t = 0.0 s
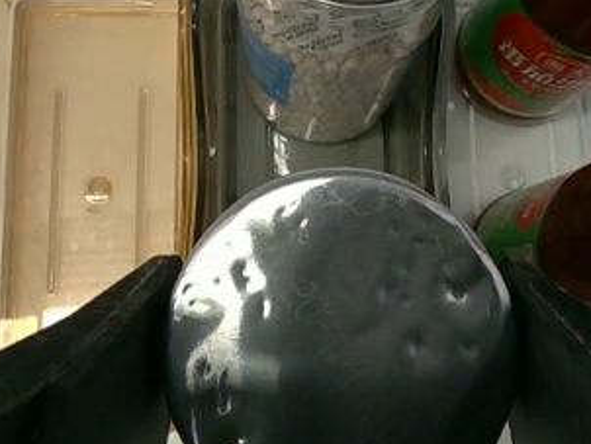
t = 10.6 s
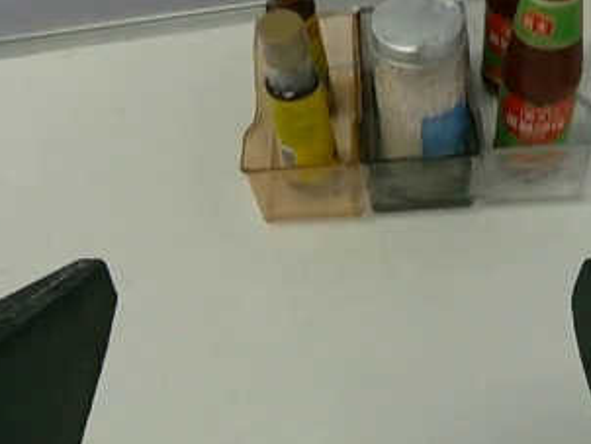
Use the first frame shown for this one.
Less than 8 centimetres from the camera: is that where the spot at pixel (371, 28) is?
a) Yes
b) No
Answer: b
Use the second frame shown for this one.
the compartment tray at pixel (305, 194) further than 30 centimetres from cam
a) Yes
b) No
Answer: a
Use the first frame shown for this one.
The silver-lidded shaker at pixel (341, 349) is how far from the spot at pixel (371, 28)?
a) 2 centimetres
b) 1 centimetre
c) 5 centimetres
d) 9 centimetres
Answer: d
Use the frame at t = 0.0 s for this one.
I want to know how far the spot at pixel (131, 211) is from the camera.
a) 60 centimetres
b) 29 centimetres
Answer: b
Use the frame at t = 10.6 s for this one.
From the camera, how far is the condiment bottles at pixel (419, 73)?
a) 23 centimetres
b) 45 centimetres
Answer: b
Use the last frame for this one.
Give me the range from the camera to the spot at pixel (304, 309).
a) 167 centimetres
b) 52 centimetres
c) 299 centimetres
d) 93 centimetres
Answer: b
